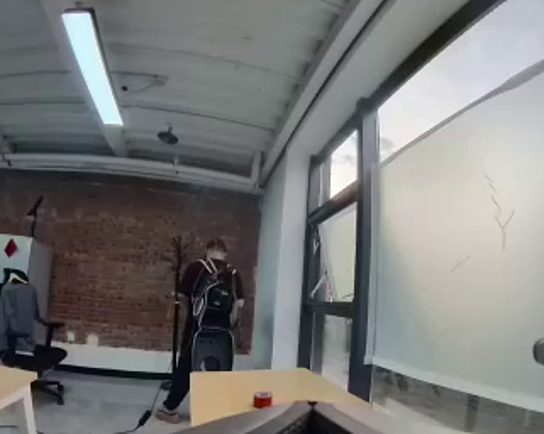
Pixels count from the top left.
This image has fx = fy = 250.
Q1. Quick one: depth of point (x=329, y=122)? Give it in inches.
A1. 87.6 in

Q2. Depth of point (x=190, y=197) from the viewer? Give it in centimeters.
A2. 350.1 cm

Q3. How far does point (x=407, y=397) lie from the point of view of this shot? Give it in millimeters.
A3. 1040 mm

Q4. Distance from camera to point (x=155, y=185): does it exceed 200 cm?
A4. yes

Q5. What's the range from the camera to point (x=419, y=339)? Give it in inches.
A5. 39.7 in

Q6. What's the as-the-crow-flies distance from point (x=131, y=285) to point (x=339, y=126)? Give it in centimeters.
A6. 297.6 cm

